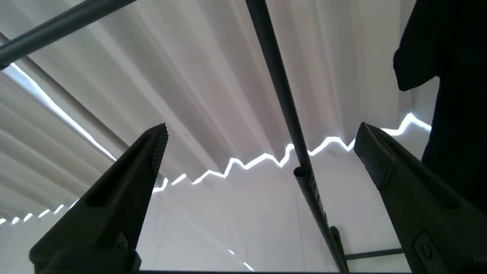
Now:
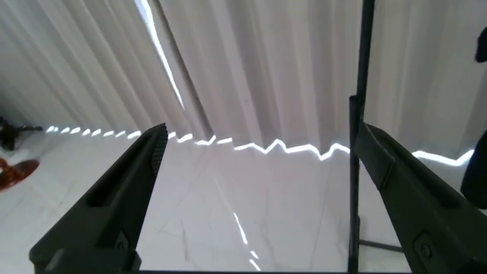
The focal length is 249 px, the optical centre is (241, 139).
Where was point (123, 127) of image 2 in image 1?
[60, 201]
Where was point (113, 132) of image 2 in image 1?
[49, 210]
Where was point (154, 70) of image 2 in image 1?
[67, 137]
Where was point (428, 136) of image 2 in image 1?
[368, 112]
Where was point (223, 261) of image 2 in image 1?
out of view
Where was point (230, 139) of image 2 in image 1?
[184, 175]
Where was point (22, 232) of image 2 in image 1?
out of view
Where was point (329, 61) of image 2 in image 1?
[254, 73]
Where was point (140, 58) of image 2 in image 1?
[44, 130]
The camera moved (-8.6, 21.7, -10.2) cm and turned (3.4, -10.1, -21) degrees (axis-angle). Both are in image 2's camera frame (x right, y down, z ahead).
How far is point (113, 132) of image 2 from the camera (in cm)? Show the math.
Same point in image 1: (49, 210)
Lens distortion: small
With the camera's turn undone = (49, 210) rotated by (-3.4, 10.1, 21) degrees = (96, 158)
Shift in y = 158 − 132 = 26 px
Pixels from centre = 158 − 139 = 19 px
Depth = (focal length × move down − pixels from centre × move ahead) ÷ shift = (249 × 21.7 − 19 × (-10.2)) ÷ 26 = (5403.3 − (-193.8)) ÷ 26 = 5597.1 ÷ 26 = 215.3 cm
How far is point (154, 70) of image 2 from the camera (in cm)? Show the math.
Same point in image 1: (67, 137)
Lens distortion: small
With the camera's turn undone = (67, 137) rotated by (-3.4, 10.1, 21) degrees = (134, 102)
Shift in y = 102 − 70 = 32 px
Pixels from centre = 102 − 139 = -37 px
Depth = (focal length × move down − pixels from centre × move ahead) ÷ shift = (249 × 21.7 − (-37) × (-10.2)) ÷ 32 = (5403.3 − 377.4) ÷ 32 = 5025.9 ÷ 32 = 157.1 cm
